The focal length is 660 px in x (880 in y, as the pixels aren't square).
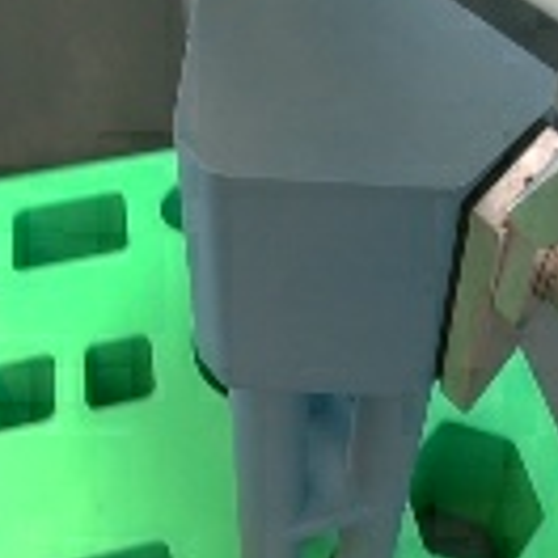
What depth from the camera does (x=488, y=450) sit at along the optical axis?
261 mm

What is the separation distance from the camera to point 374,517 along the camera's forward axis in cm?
18.2

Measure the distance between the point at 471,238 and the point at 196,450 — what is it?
16.5cm

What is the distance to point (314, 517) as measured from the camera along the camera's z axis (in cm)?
17.8

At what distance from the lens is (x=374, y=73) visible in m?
0.120

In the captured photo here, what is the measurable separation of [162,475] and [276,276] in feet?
0.482

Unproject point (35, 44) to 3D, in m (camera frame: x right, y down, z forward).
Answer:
(-0.121, -0.087, 0.347)

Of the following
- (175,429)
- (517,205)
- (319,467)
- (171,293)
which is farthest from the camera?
(171,293)

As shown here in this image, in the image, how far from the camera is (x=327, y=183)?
10.6 centimetres

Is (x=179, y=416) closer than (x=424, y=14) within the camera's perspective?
No

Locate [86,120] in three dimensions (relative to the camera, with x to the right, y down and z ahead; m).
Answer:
(-0.102, -0.063, 0.366)

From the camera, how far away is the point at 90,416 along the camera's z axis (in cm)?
26.2

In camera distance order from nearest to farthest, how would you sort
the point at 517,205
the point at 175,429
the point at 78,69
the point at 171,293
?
the point at 517,205, the point at 175,429, the point at 171,293, the point at 78,69

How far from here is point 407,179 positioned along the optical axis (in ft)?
0.349

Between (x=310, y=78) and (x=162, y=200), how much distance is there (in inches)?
9.00

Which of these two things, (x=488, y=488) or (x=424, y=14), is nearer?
(x=424, y=14)

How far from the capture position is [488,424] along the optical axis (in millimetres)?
257

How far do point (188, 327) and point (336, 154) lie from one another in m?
0.189

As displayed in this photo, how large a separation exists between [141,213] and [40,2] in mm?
93

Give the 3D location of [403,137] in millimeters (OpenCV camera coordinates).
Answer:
(21, -18, 111)

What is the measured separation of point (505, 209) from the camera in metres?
0.107

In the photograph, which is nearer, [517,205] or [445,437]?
[517,205]

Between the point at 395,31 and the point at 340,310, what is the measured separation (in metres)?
0.041
